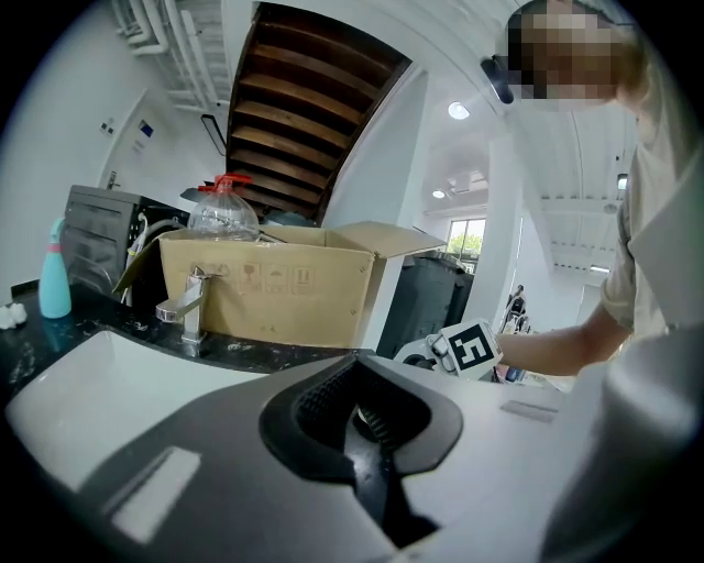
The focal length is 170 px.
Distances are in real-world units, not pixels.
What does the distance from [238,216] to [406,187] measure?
71.0 centimetres

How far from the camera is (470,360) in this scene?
199 mm

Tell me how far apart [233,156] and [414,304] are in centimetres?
220.3

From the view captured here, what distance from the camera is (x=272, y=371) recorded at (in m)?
0.294

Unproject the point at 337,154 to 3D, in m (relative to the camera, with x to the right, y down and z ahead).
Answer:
(-0.168, -1.307, 1.490)

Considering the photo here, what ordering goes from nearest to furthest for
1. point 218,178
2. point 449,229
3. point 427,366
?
point 427,366
point 218,178
point 449,229

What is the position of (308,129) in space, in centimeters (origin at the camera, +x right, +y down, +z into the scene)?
(-40.9, -138.2, 118.7)

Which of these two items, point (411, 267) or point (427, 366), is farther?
point (411, 267)

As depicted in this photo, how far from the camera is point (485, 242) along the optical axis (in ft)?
3.471

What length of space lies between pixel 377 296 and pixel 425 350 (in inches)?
19.26

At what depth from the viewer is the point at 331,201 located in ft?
6.978

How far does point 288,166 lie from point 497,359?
2.132 metres

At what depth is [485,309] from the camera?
3.206 feet

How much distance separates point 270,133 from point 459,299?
2.360m

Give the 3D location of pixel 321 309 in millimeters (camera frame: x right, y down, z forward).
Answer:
(-79, 76, 410)

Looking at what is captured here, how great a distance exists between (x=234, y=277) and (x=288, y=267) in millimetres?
125

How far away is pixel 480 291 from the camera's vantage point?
104.0 cm

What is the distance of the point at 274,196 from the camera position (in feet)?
6.135

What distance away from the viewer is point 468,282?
1271 mm

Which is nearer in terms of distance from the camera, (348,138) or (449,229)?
(348,138)

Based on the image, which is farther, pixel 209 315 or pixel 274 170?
pixel 274 170

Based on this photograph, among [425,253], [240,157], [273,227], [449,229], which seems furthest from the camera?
[449,229]

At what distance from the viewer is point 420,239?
0.521 metres
